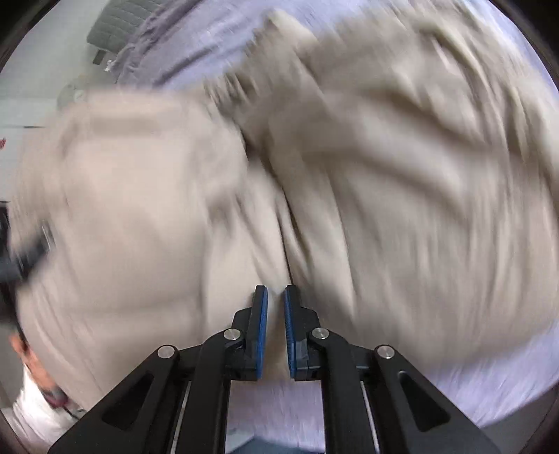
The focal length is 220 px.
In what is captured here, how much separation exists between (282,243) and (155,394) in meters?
0.10

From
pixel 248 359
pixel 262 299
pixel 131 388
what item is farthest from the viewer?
pixel 262 299

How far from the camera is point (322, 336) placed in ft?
0.23

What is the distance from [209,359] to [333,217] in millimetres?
84

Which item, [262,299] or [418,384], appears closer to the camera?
[418,384]

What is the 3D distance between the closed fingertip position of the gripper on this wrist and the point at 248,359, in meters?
0.07

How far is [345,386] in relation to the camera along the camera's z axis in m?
0.05

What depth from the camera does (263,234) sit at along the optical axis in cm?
12.1

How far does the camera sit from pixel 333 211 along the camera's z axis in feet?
0.34

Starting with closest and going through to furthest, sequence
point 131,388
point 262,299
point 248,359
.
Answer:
point 131,388 → point 248,359 → point 262,299

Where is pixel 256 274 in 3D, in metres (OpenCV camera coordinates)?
(-0.010, 0.020, 0.115)

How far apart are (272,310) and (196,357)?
0.168 feet

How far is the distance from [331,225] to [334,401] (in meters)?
0.08

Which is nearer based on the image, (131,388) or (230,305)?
(131,388)

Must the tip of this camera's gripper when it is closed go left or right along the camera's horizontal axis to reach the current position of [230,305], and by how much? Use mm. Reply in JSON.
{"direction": "left", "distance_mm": 25}

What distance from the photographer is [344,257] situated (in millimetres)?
103

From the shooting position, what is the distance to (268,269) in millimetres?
116

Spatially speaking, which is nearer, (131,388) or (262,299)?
(131,388)

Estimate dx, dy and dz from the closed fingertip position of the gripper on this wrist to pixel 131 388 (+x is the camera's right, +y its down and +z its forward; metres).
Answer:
(-0.044, 0.010, -0.088)

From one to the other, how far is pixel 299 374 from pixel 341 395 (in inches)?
0.80

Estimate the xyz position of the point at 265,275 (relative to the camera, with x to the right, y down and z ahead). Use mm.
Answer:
(-5, 21, 115)

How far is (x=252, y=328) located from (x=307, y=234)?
0.185 feet

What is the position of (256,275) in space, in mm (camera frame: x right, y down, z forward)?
(-10, 21, 115)

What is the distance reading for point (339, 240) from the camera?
10.4 centimetres

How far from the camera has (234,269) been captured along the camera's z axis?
115 mm

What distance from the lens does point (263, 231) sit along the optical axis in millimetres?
122
